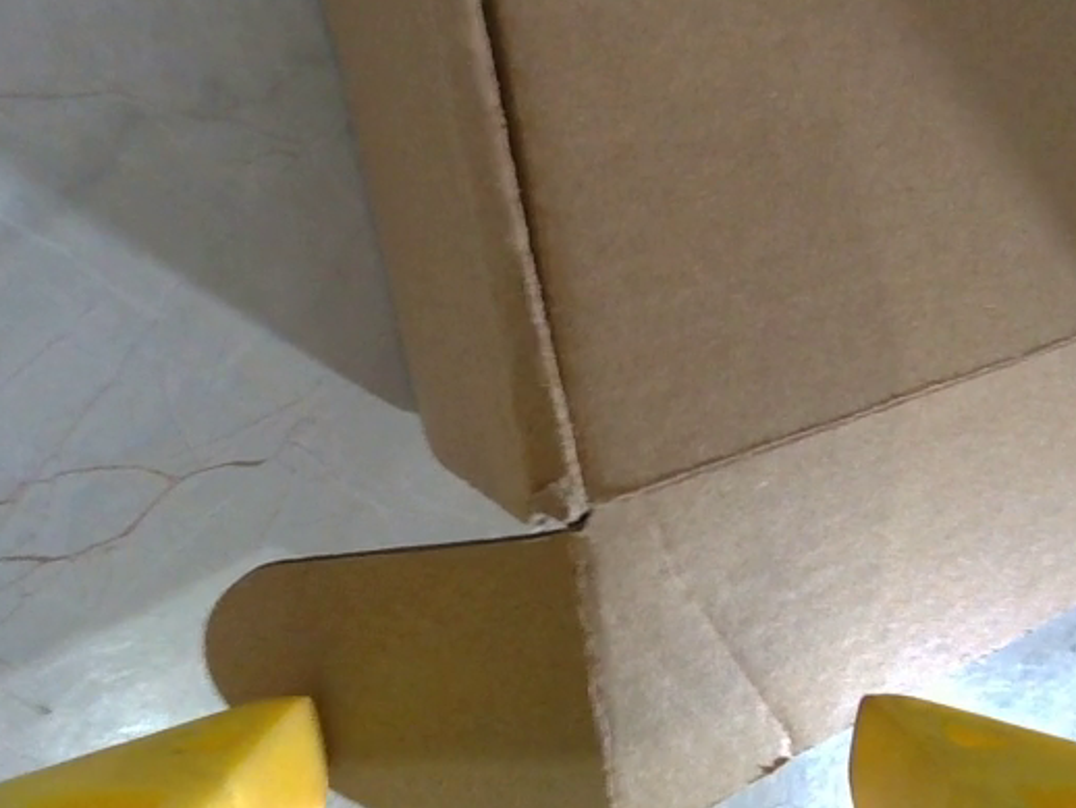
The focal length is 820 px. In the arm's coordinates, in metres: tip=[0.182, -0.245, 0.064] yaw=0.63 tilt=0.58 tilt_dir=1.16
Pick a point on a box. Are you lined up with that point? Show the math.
Box: at (821, 258)
Where the gripper would land: (587, 741)
Offset right in the image: about 0.026 m
Offset up in the image: about 0.054 m
Image right, in the arm's axes = (cos(yaw), sin(yaw)) = (cos(0.63), sin(0.63)) = (0.808, 0.589)
Image up, in the arm's axes = (-sin(yaw), cos(yaw)) = (-0.589, 0.808)
Move = offset right * image right + offset up * image up = 0.026 * (0.808, 0.589) + 0.054 * (-0.589, 0.808) = (-0.011, 0.059) m
New position = tip + move = (0.182, -0.245) + (-0.011, 0.059) = (0.171, -0.186) m
Length of the move = sqrt((-0.011)^2 + 0.059^2) = 0.060 m
Lined up (within 0.02 m)? 0.060 >= 0.02, so no
